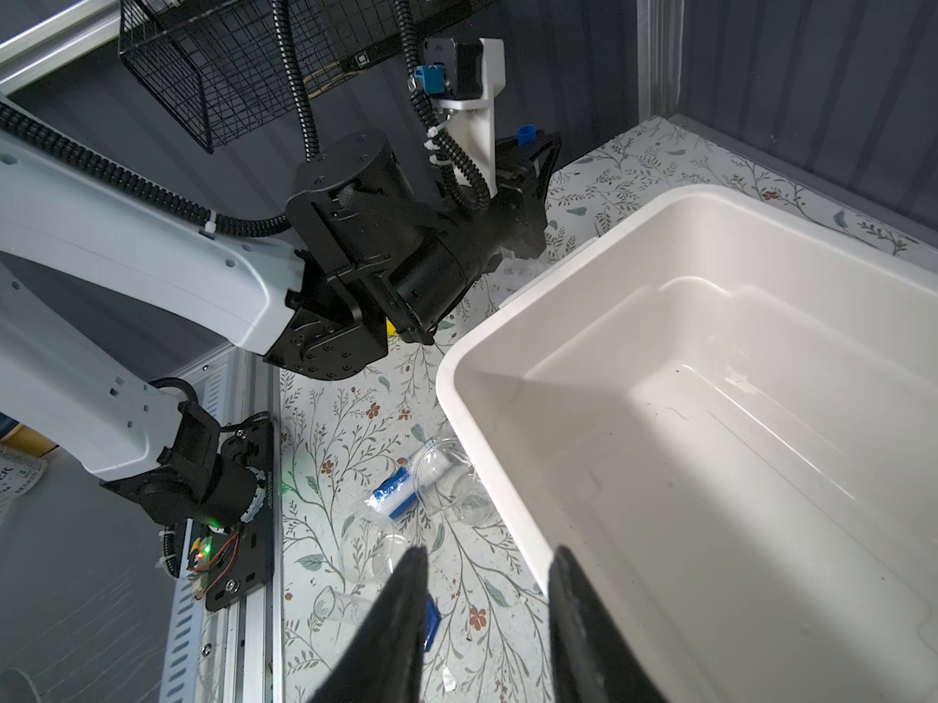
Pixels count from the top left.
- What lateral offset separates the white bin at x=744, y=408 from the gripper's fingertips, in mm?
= 226 to the right
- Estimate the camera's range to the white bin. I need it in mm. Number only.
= 343
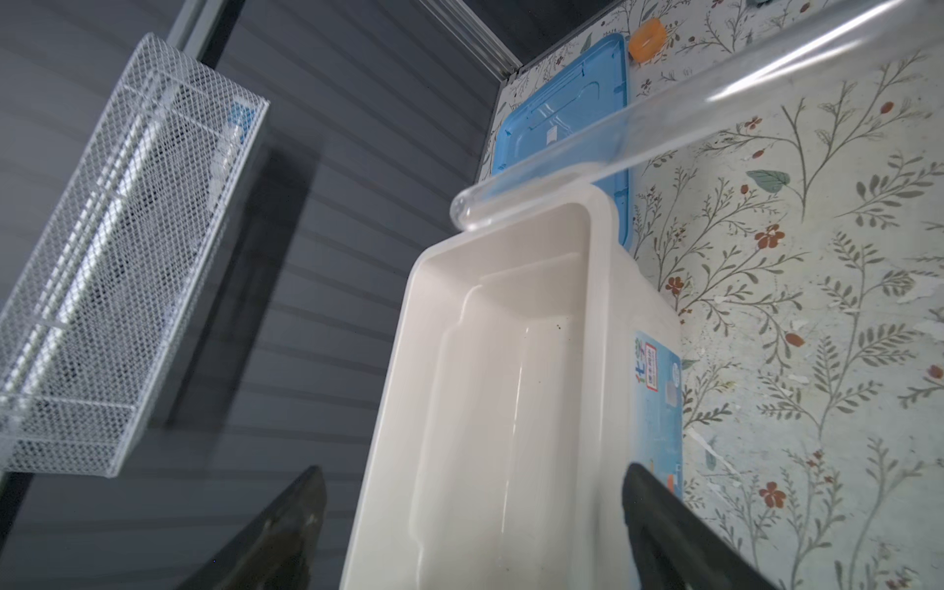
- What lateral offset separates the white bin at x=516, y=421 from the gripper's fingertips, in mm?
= 57 to the right
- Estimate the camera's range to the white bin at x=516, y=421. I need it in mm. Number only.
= 405
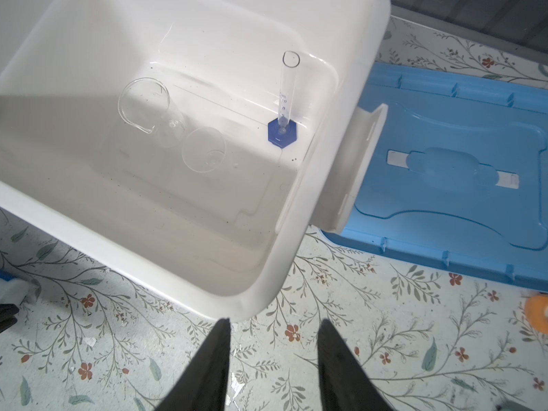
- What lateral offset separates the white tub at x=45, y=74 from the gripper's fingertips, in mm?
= 242 to the left
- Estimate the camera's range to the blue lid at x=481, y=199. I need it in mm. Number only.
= 292
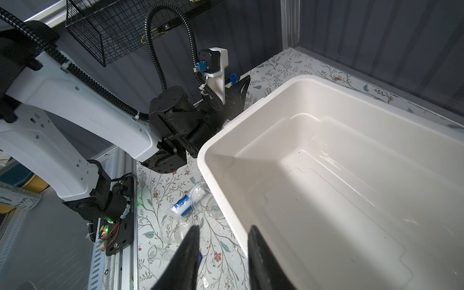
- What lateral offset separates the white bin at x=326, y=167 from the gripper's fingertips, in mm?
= 218 to the right
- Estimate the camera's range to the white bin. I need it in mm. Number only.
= 341
